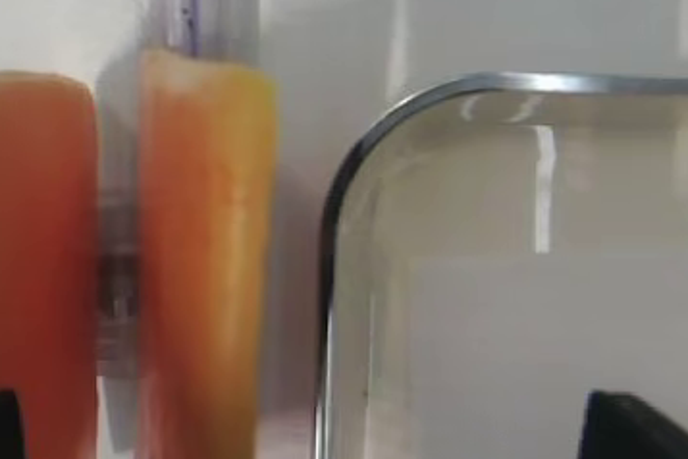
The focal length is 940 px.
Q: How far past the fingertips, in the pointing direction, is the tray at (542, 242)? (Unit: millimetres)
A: about 73 millimetres
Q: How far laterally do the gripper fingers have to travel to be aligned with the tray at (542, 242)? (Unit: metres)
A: right: 0.050 metres
